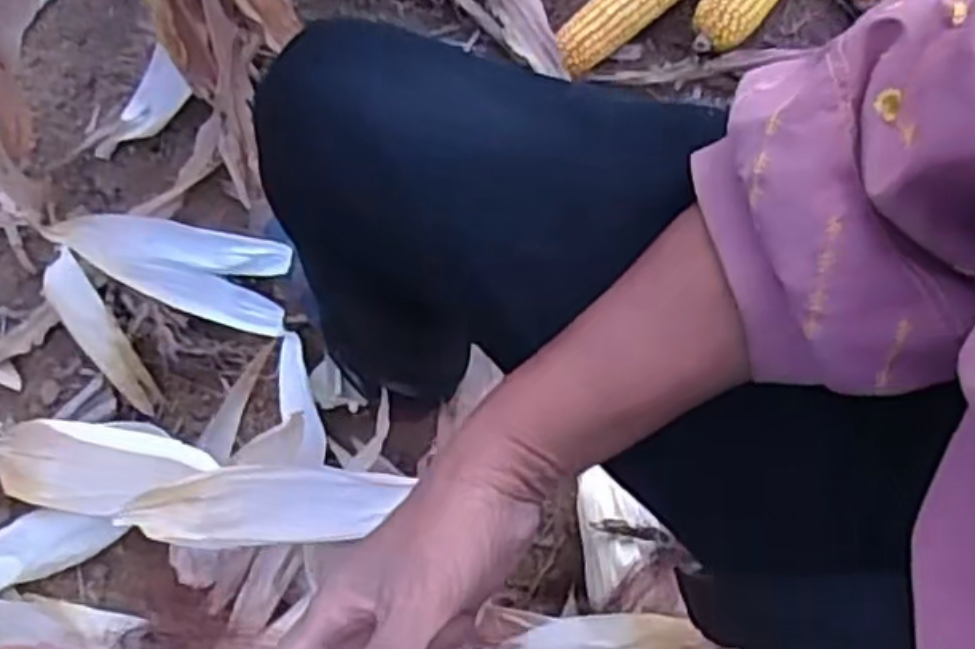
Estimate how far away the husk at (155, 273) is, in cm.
80.5
